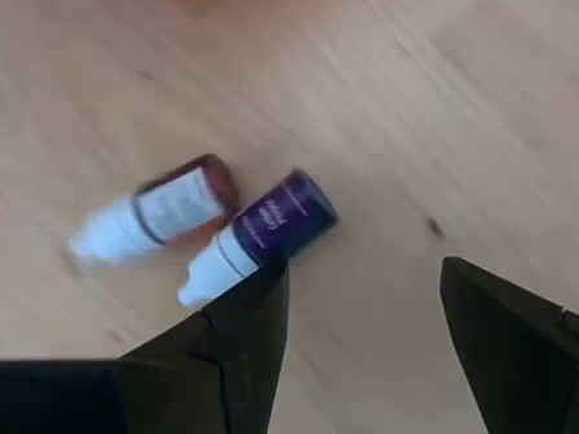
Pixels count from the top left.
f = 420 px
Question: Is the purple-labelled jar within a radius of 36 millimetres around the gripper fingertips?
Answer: yes

